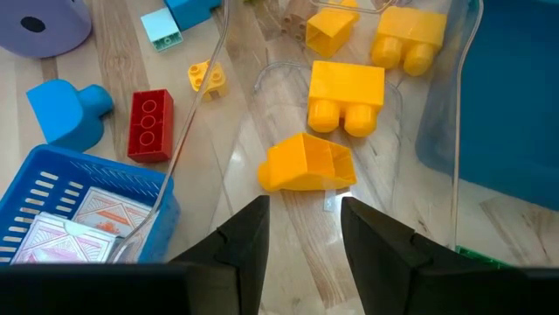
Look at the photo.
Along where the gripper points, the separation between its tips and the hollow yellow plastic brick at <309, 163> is nine centimetres.
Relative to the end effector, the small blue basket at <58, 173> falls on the left.
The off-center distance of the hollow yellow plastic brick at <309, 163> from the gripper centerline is one centimetre to the right.
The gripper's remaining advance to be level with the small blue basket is eleven centimetres.
